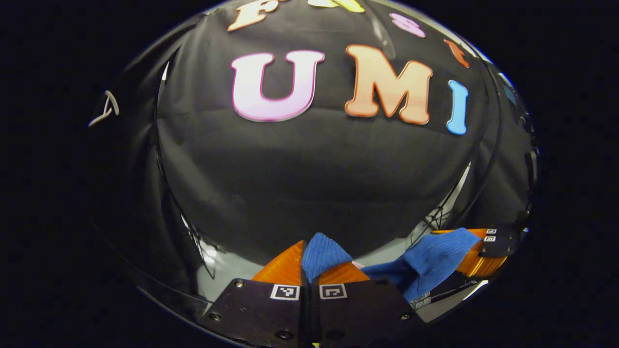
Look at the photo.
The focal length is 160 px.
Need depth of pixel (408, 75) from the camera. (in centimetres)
Around 33 centimetres
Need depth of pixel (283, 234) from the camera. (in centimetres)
Around 67 centimetres
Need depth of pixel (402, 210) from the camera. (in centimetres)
Around 54 centimetres
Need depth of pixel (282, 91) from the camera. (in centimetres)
Around 41 centimetres
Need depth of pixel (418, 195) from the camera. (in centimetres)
Around 49 centimetres
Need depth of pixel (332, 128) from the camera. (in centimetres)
Around 46 centimetres
